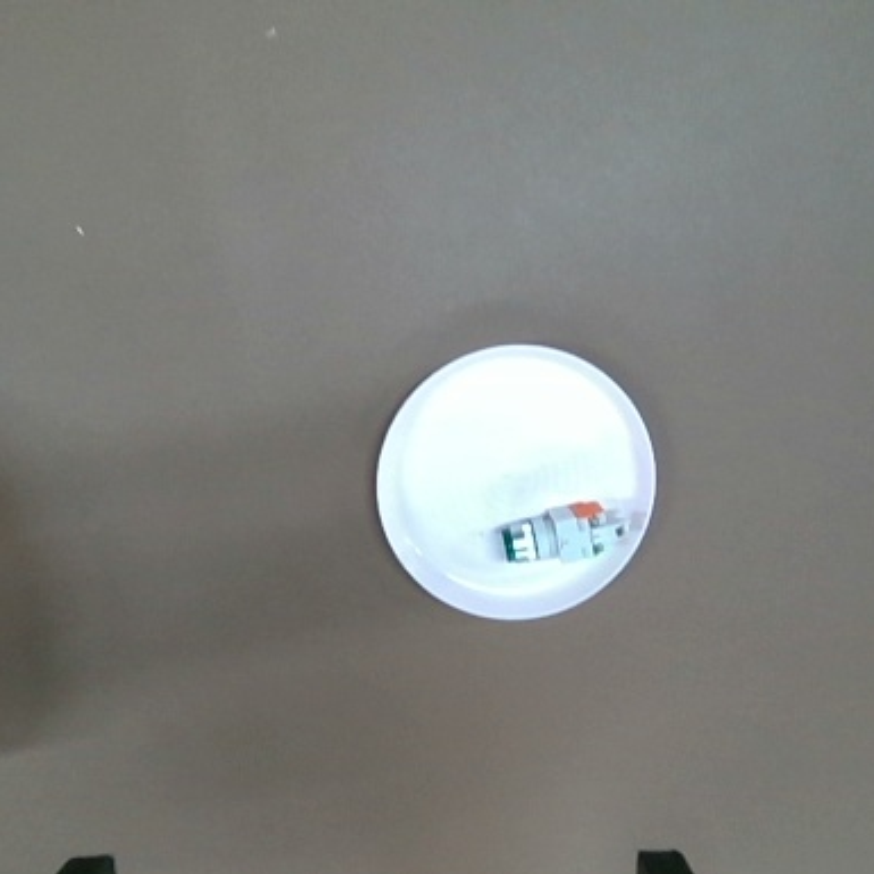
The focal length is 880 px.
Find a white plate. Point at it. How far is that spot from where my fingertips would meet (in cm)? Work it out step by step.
Where the fingertips would meet: pixel (378, 868), depth ≈ 16.4 cm
White plate: pixel (518, 430), depth ≈ 58.6 cm
Ahead = object depth − fingertip depth = 58.6 − 16.4 = 42.2 cm
Right of the fingertips ≈ 6.6 cm
Down from the fingertips ≈ -13.8 cm
Straight-line distance = √(ahead² + right² + down²) = √(42.2² + 6.6² + (-13.8)²) = 44.9 cm
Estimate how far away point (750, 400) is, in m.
0.588
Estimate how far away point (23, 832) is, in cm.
66.1
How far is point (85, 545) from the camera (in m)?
0.603
